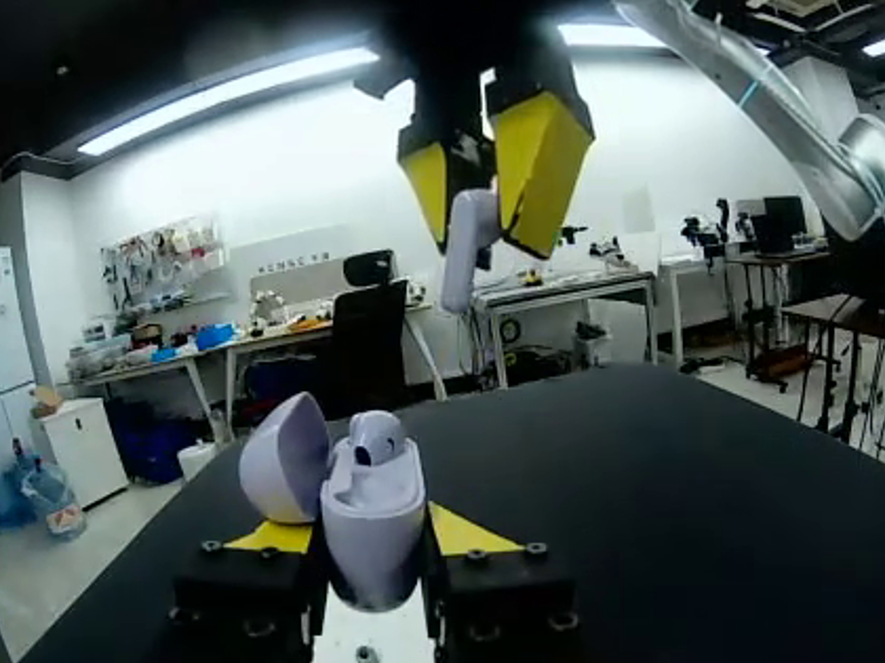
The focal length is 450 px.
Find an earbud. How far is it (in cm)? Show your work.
Position in the image: (376, 430)
Edges: (348, 437), (403, 437)
Span in pixels = 403 - 348 = 55 px
Physical span ≈ 1.4 cm
Depth = focal length · physical span / span in pixels = 450 · 1.4 / 55 = 11.5 cm
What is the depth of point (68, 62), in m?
2.326
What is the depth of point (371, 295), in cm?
204.3
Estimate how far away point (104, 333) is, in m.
3.105
